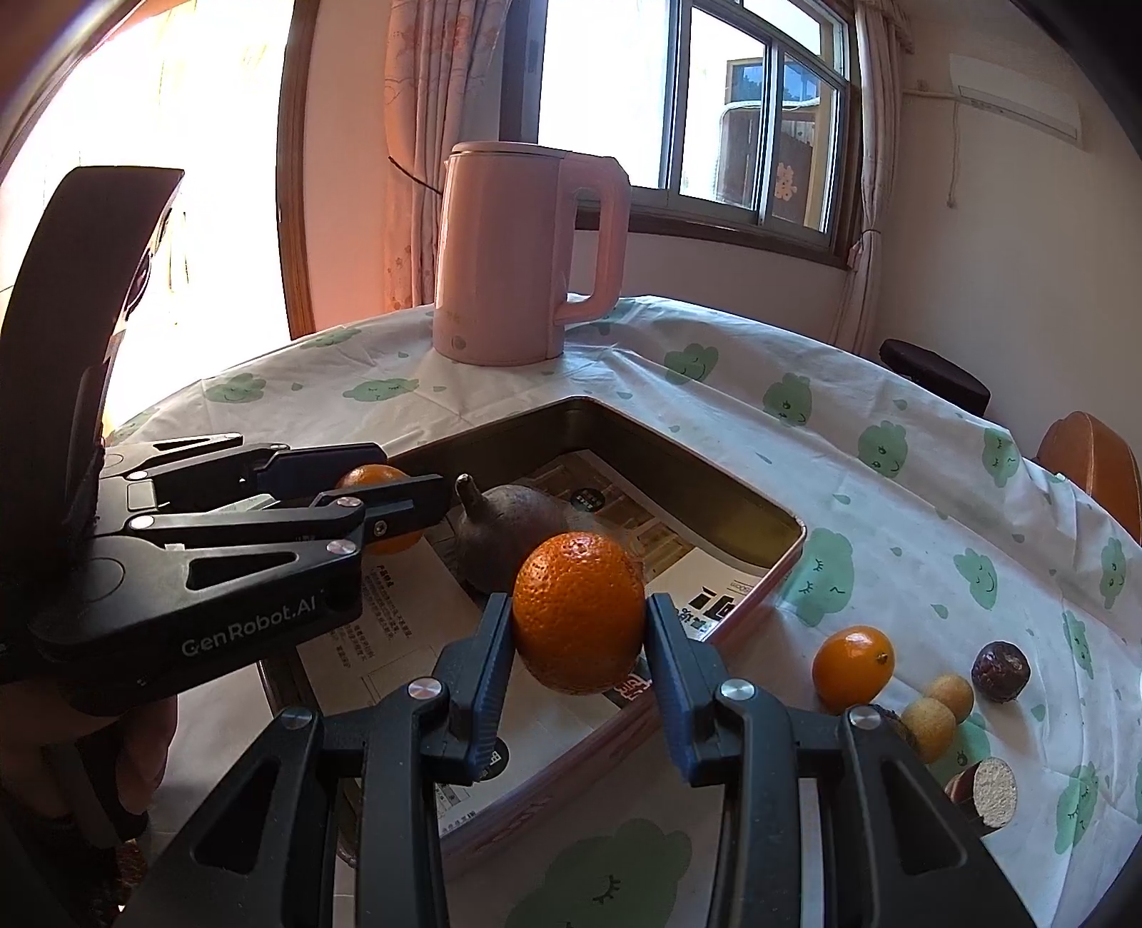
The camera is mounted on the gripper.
Under the rule 'ignore the rough orange at x=577, y=597 unless it is the farther of it and the pink kettle from the lens', is the rough orange at x=577, y=597 ignored?
(1) no (2) yes
-> 2
If the robot collected items in top-down order as shown in the photo, which of the pink kettle or the rough orange at x=577, y=597 would be collected earlier?
(1) the rough orange (2) the pink kettle
-> 2
Suppose both were swapped for identical balls at the same spots. Which ball would appear larger, the rough orange at x=577, y=597 or the pink kettle?
(1) the pink kettle (2) the rough orange
-> 2
